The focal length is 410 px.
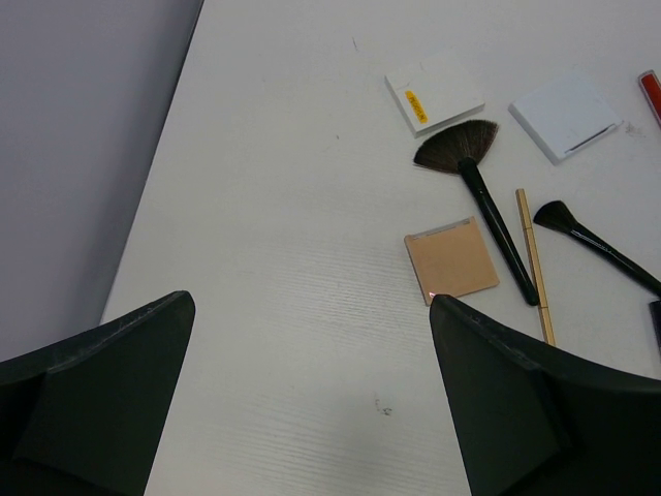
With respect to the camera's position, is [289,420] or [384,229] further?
[384,229]

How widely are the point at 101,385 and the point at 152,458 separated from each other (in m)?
0.040

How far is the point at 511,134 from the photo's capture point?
0.396 meters

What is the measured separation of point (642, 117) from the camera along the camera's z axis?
15.20 inches

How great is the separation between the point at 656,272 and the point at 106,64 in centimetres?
54.3

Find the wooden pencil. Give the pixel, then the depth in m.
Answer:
[535, 264], 0.357 m

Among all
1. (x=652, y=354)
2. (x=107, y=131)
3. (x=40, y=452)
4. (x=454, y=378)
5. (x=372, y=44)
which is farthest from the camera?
(x=372, y=44)

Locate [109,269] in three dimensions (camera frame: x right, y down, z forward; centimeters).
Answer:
(-22.8, 1.5, 42.2)

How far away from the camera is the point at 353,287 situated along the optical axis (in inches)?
14.74

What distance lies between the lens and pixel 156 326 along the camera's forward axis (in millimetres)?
119

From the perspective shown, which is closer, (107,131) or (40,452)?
(40,452)

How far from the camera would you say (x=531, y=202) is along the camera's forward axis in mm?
377

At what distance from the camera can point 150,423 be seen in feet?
0.377

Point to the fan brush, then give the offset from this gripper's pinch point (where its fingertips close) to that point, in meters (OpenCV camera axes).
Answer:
(477, 195), offset (0.147, -0.072, 0.225)

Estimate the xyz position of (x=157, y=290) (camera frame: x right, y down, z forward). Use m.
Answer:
(-0.165, 0.035, 0.394)

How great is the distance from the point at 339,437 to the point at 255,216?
8.63 inches

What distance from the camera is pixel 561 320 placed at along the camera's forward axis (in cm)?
34.8

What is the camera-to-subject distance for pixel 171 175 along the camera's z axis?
0.425 meters

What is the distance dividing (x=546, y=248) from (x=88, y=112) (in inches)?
17.52
